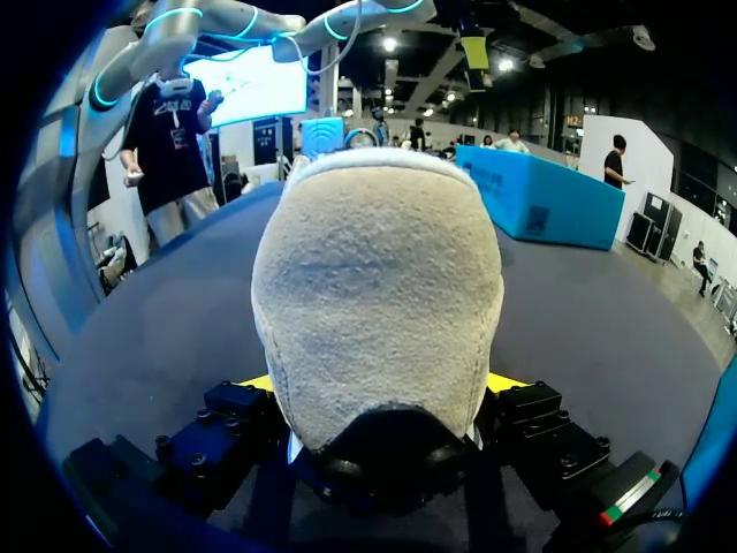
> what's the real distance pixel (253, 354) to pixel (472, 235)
6.2 inches
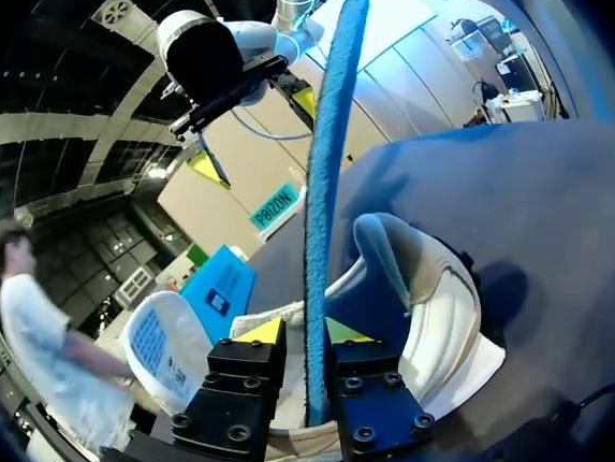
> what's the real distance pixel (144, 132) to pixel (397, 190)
327.4 inches
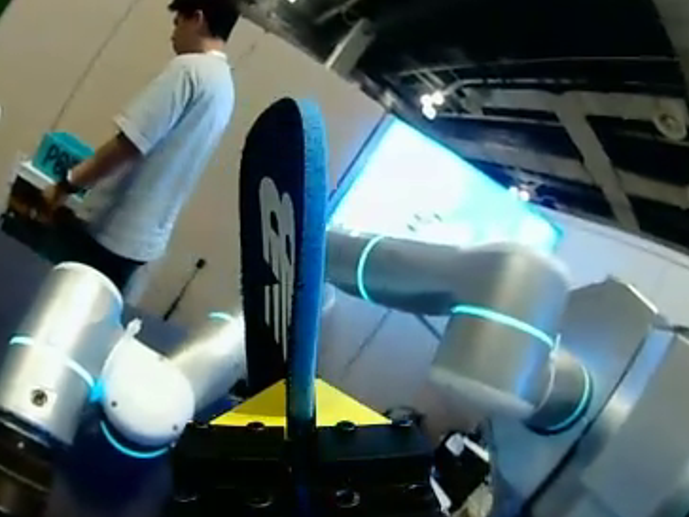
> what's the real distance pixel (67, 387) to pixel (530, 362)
17.5 inches
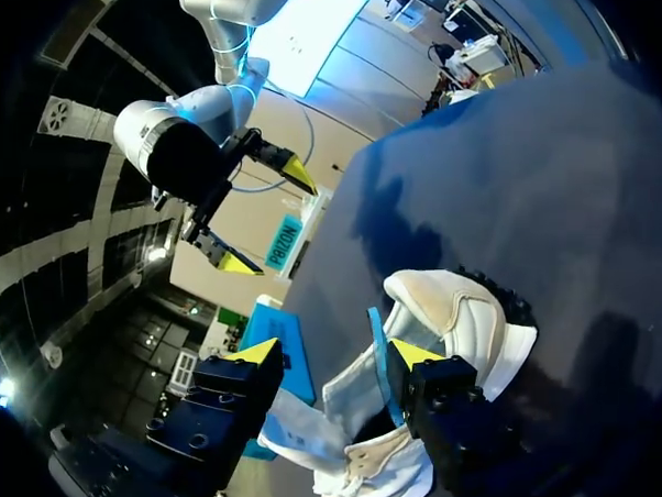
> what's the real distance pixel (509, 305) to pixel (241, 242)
92.2 inches
